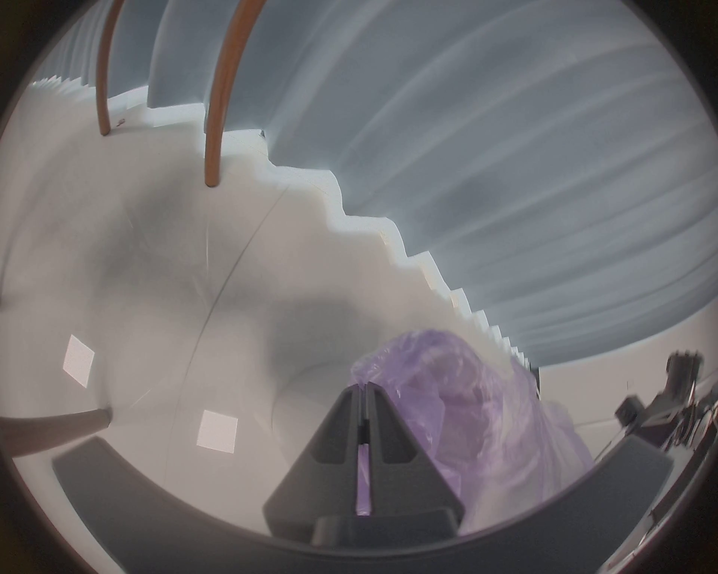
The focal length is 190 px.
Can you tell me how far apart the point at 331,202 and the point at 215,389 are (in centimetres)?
45.9

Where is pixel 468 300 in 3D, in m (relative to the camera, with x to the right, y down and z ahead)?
(0.427, 0.048, 0.703)

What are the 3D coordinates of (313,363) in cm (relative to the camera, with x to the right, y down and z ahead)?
(-8.2, 13.3, 32.7)

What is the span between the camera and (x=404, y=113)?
0.268 meters

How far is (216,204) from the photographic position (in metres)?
0.287

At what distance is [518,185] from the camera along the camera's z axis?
0.985 feet

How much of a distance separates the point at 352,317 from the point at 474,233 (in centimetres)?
40.2

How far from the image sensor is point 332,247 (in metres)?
0.428

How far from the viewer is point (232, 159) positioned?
0.324 metres

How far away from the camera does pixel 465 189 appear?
36.3cm

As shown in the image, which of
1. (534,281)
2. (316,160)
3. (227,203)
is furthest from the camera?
(534,281)

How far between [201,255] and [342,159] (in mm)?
352

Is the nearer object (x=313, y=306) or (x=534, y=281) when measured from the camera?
(x=313, y=306)

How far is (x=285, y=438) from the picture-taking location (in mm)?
251

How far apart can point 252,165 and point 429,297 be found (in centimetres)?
62.4

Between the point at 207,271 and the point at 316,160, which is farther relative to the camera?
the point at 316,160

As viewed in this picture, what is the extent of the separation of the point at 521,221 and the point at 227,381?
0.691 m

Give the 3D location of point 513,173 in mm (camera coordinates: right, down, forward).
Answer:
(309, -230, 288)

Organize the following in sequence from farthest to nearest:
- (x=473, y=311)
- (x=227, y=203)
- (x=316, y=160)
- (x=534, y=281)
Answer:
(x=473, y=311), (x=534, y=281), (x=316, y=160), (x=227, y=203)

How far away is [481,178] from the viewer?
331mm

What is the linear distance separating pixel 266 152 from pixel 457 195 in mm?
459

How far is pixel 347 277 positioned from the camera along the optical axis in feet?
1.422

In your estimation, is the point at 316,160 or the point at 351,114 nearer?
the point at 351,114
